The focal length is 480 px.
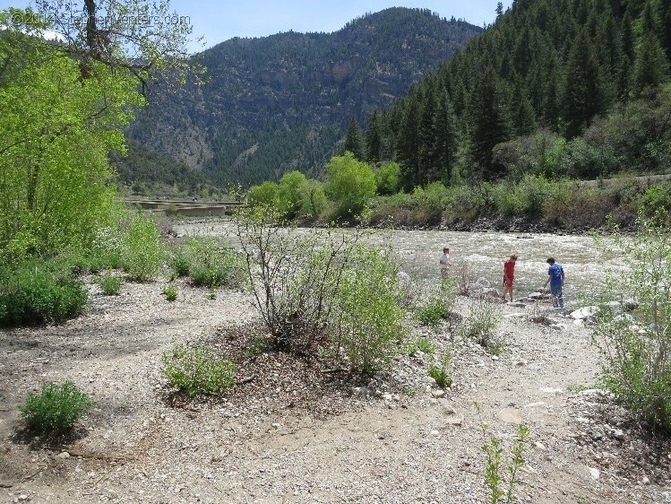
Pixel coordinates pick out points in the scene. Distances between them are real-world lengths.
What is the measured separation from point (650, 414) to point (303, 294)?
195 inches

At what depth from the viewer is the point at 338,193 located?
6331cm

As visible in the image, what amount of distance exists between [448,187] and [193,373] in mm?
54504

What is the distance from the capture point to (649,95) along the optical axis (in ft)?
164

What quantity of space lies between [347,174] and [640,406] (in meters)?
57.1

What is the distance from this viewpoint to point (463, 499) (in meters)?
4.38

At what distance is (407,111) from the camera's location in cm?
7513

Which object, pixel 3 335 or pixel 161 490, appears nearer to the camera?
pixel 161 490

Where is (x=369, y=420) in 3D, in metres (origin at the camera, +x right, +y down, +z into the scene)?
(0.42, 2.07, 5.93)

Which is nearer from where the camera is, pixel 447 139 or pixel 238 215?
pixel 238 215

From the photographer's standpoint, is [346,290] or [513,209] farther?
[513,209]

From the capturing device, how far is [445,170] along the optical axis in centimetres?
6589

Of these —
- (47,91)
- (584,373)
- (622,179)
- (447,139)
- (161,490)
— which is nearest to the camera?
(161,490)

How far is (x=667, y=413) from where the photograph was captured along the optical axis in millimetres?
5663

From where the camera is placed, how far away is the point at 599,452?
5479 millimetres

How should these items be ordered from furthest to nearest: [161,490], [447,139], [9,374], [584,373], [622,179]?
1. [447,139]
2. [622,179]
3. [584,373]
4. [9,374]
5. [161,490]

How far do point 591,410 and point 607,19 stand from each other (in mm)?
81067

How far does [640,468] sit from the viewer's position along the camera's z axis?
529 centimetres

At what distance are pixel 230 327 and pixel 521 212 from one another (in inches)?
1487

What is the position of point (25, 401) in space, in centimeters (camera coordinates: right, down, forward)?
(-371, 178, 575)

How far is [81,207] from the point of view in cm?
1268

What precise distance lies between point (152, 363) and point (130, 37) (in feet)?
23.1

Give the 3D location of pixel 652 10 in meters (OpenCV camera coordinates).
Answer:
(45.79, -34.86, 69.47)
